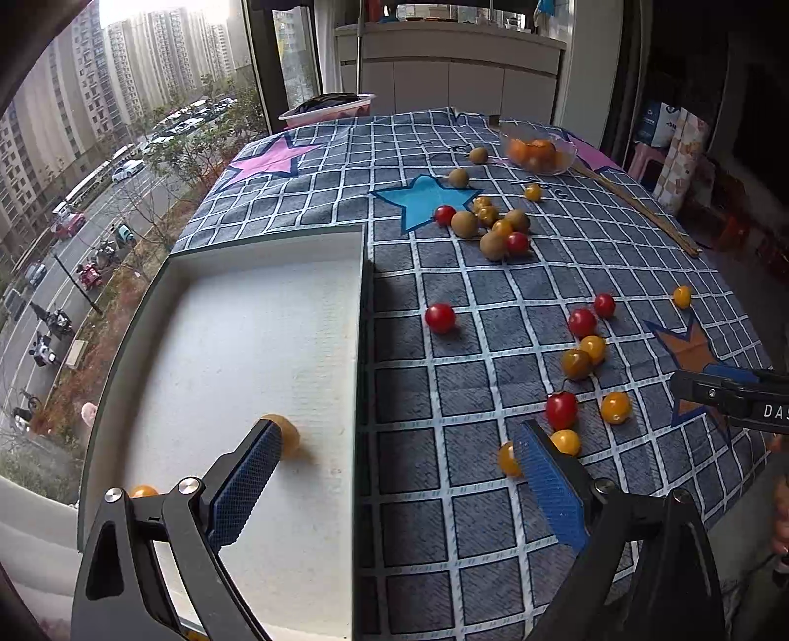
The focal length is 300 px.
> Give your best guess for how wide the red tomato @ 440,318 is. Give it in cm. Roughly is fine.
It measures about 2 cm.
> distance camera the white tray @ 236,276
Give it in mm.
Roughly 259 mm.
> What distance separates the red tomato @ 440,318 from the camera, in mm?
Estimated at 206 mm.
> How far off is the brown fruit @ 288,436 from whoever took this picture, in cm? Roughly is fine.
About 15 cm from the camera.
